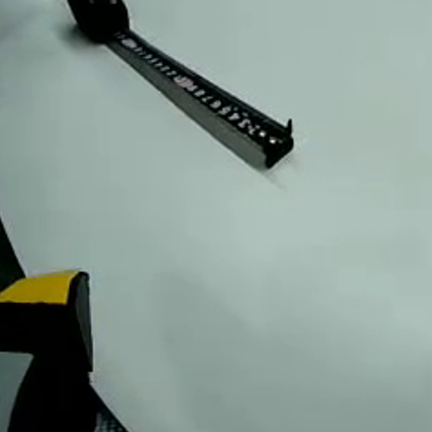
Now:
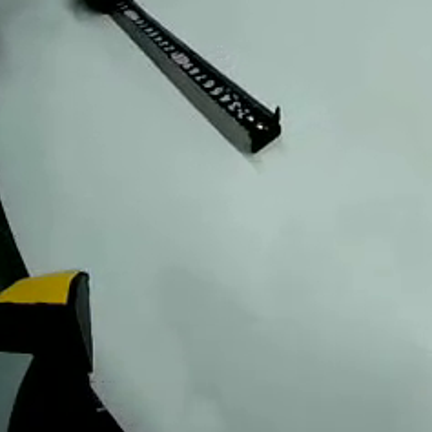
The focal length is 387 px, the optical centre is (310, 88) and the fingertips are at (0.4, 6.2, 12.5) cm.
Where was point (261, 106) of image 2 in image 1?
[272, 121]
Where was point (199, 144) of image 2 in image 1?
[207, 162]
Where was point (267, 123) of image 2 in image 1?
[279, 137]
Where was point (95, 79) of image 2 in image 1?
[96, 106]
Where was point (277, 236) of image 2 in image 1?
[285, 248]
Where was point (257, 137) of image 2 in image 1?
[271, 151]
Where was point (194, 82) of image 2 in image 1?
[200, 104]
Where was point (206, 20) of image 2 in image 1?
[206, 45]
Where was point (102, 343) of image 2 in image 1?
[103, 348]
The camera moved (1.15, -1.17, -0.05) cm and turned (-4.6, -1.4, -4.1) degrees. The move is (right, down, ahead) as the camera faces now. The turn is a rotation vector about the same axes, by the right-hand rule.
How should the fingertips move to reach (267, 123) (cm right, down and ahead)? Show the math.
Same point in image 1: (279, 137)
Lens distortion: small
Without the rotation = (279, 137) rotated by (4.6, 1.4, 4.1) degrees = (286, 104)
Parallax in x = 286 − 267 = 19 px
Pixels from centre = 286 − 310 = -24 px
Depth = (focal length × move right − pixels from centre × move ahead) / parallax = (387 × 1.15 − (-24) × (-0.05)) / 19 = (445.05 − 1.2) / 19 = 443.85 / 19 = 23.4 cm
Right of the camera = (x − centre x) × depth / focal length = (267 − 310) × 23.4 / 387 = -2.6 cm
Down from the camera = (y − centre y) × depth / focal length = (123 − 88) × 23.4 / 387 = 2.1 cm
Offset = (right, down, depth) − fingertips = (-2.6, 2.1, 23.4) − (0.4, 6.2, 12.5) = (-3.0, -4.1, 10.9) cm
If I closed now, would that point be between the fingertips? no
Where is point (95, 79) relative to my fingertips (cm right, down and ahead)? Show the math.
Same point in image 1: (96, 106)
Lens distortion: too large to triangulate
Depth ≈ 28.1 cm
Right of the camera ≈ -17.5 cm
Down from the camera ≈ -0.7 cm
Offset = (right, down, depth) − fingertips = (-17.5, -0.7, 28.1) − (0.4, 6.2, 12.5) = (-17.9, -6.9, 15.6) cm
If I closed now, would that point be between the fingertips? no
